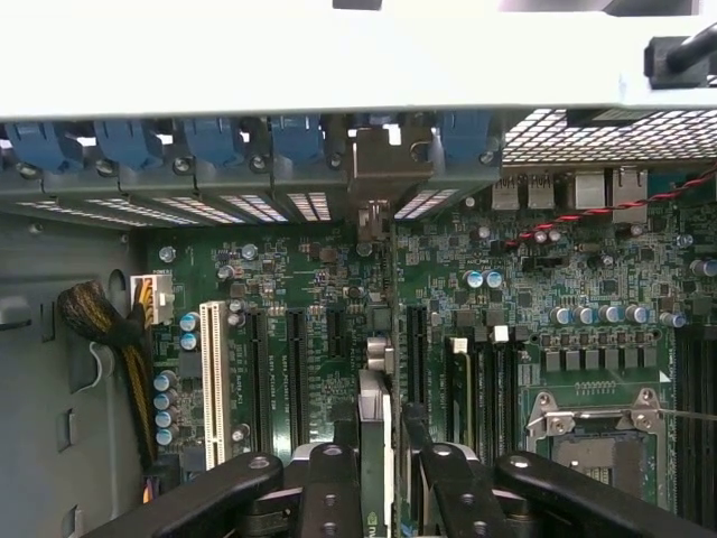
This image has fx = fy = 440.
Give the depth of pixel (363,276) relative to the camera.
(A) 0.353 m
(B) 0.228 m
(B) 0.228 m
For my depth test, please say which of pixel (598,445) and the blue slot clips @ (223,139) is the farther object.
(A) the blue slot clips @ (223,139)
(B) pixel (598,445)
(B) pixel (598,445)
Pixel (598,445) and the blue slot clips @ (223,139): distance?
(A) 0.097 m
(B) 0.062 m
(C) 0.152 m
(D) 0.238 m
(D) 0.238 m
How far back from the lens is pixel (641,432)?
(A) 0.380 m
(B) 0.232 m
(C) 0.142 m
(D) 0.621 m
(B) 0.232 m
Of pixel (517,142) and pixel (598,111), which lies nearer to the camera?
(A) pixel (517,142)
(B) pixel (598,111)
(B) pixel (598,111)
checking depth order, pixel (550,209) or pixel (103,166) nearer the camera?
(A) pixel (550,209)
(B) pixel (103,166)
(B) pixel (103,166)
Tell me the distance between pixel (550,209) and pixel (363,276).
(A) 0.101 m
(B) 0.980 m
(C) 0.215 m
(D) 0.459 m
(A) 0.101 m
